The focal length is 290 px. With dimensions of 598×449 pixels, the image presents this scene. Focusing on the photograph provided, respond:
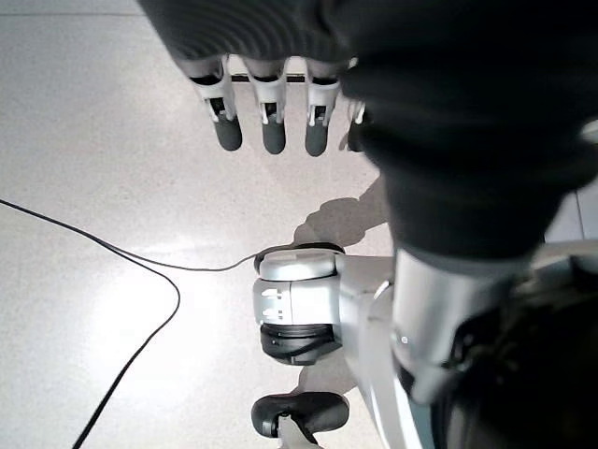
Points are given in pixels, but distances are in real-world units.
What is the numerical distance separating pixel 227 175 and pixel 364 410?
1.950 feet

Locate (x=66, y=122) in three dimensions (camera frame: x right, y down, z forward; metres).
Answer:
(-0.485, -0.264, 0.621)

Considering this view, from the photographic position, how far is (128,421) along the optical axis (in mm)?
555

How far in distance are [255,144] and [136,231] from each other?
12.54 inches

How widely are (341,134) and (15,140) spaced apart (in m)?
0.696

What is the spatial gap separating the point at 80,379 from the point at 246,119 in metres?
0.628

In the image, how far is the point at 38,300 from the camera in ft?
1.843

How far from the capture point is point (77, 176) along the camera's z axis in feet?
1.997

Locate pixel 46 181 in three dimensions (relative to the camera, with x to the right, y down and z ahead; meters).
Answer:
(-0.512, -0.133, 0.601)

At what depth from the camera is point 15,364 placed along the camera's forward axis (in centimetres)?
54.2

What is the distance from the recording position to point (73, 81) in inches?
24.99

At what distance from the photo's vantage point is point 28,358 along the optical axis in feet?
1.791

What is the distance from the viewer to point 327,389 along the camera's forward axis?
0.622 m

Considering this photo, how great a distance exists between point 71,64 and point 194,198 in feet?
1.311

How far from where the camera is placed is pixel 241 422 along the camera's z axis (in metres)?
0.584

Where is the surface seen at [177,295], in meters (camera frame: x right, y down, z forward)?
(-0.243, 0.100, 0.598)

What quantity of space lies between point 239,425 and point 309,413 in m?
0.143

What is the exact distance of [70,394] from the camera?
1.794ft
